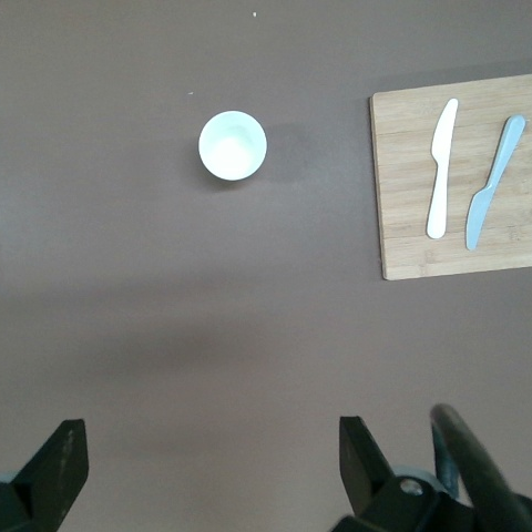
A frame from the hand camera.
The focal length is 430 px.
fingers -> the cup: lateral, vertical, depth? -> 0.1 inches to the right, then 7.0 inches up, then 15.9 inches forward
